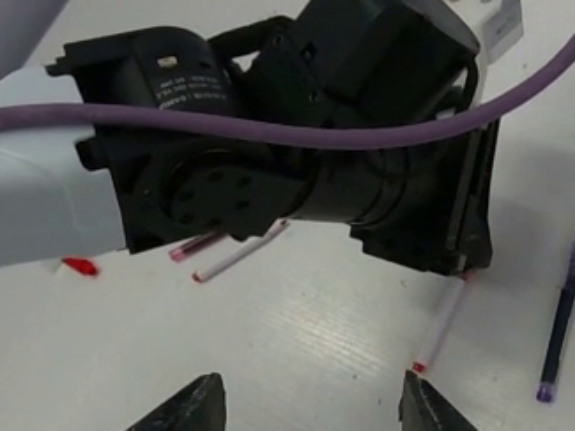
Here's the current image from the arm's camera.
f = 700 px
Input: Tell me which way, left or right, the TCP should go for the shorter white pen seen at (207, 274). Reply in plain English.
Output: Relative to the end effector, the shorter white pen seen at (207, 274) falls on the left.
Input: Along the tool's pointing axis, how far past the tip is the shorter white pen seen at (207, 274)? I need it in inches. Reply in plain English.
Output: The fingertips would come level with the shorter white pen seen at (207, 274) after a forward move of 11.7 in.
